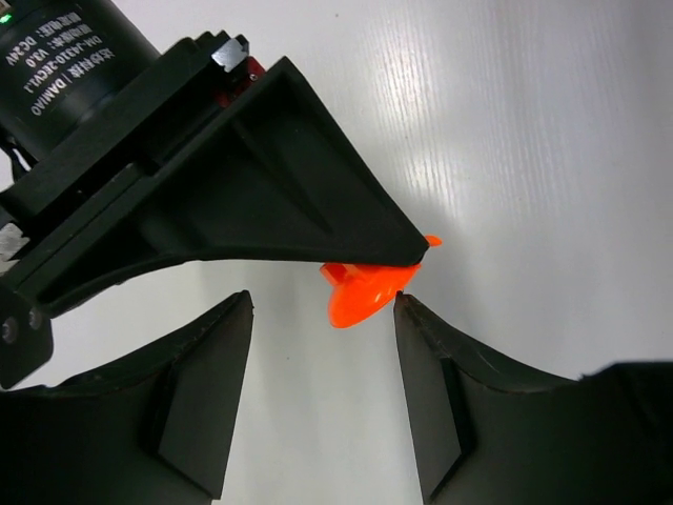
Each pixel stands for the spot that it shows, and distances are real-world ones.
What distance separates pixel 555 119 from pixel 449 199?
0.09m

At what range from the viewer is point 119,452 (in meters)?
0.06

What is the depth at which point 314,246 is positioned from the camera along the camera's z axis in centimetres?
14.0

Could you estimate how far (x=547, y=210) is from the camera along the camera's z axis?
295 mm

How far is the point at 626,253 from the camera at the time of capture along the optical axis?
281 millimetres

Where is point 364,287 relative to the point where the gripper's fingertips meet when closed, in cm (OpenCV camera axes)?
(1.6, -0.5, 1.0)

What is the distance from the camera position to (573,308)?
0.960ft

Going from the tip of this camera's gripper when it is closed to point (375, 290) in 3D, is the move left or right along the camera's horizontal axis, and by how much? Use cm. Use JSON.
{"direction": "right", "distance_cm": 2.0}

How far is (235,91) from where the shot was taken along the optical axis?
5.33 inches

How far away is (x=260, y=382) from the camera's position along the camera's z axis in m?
0.37

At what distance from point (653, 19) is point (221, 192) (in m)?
0.31

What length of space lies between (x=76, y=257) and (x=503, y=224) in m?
0.27

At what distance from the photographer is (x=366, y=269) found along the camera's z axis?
15.7cm

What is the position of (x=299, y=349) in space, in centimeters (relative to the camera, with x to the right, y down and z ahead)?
(-3.6, 8.4, 35.8)

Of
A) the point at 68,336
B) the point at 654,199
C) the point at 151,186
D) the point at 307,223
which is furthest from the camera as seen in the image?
the point at 68,336

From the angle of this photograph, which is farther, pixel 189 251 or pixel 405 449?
pixel 405 449

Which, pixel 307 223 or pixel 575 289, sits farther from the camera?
pixel 575 289

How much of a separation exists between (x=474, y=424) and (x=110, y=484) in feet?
0.19

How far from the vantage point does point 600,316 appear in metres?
0.29

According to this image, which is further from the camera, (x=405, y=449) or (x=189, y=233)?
(x=405, y=449)

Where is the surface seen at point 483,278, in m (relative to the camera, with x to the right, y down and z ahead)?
(0.107, 0.019, 0.310)

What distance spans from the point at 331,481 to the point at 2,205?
334 millimetres

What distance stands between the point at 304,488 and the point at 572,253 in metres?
0.30

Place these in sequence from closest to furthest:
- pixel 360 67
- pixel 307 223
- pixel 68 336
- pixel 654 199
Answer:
pixel 307 223
pixel 654 199
pixel 360 67
pixel 68 336

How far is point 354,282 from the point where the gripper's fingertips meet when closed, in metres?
0.02

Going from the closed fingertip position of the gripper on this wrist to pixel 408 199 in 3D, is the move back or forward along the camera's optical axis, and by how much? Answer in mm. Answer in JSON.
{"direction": "forward", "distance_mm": 175}

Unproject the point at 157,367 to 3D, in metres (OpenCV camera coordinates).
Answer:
(-0.036, 0.023, 0.082)
